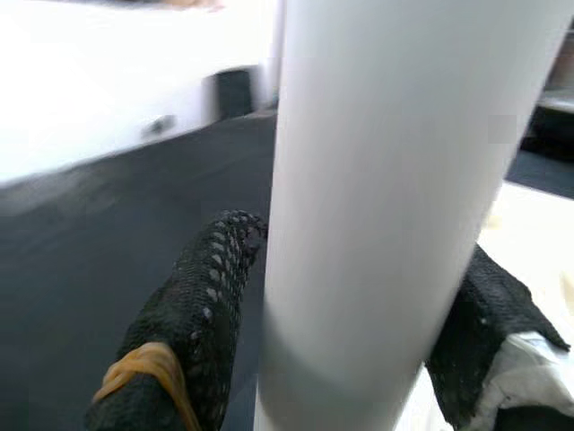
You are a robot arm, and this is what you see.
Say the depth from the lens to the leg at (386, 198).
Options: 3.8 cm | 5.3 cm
5.3 cm
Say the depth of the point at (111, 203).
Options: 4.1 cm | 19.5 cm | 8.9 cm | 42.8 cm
42.8 cm
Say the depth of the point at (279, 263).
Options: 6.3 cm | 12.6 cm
6.3 cm
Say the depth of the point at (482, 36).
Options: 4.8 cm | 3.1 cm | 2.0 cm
4.8 cm
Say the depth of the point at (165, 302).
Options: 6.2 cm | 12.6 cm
6.2 cm
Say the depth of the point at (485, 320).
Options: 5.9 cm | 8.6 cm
5.9 cm
